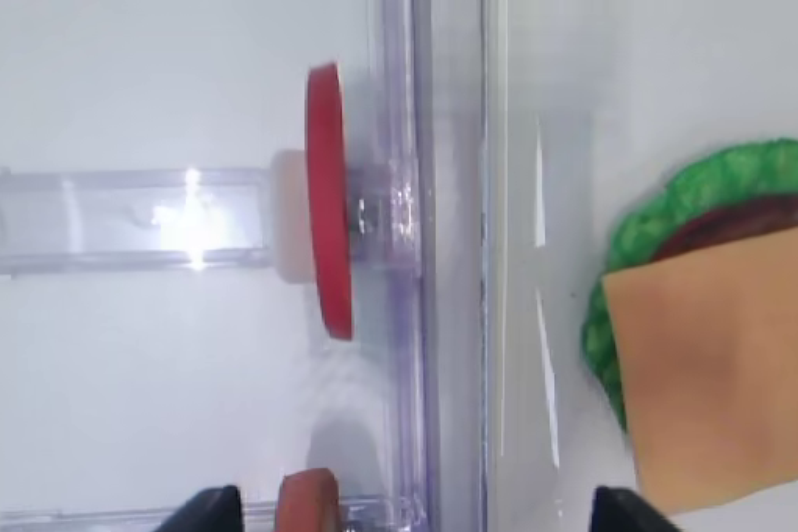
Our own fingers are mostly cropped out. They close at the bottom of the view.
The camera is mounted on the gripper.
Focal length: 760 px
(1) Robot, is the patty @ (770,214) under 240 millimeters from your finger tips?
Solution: yep
